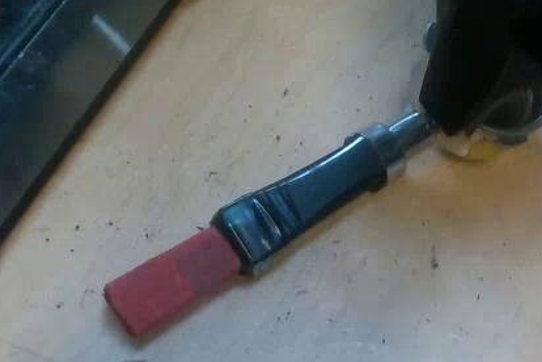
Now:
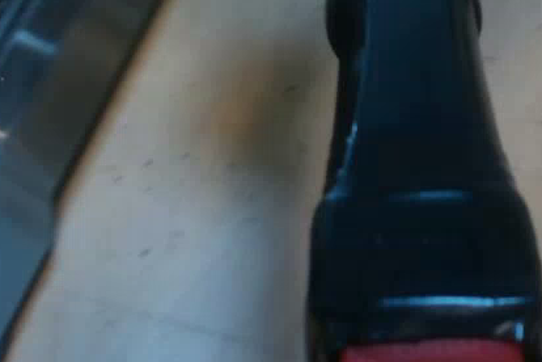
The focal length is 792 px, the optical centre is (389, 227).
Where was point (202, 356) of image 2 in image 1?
out of view
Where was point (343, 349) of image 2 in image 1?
moved
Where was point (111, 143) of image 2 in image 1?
[48, 207]
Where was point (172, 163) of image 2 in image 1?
[97, 229]
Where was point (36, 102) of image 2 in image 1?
out of view
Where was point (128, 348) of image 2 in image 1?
out of view
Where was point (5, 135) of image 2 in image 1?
out of view
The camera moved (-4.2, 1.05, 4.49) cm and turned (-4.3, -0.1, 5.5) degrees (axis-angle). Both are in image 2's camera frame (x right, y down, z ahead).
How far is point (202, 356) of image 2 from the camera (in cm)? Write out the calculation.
In image 1: out of view, so can't triangulate
Depth by eye ≈ 25.0 cm
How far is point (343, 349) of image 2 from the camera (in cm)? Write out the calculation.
In image 1: it moved, so can't triangulate
Depth by eye ≈ 8.2 cm
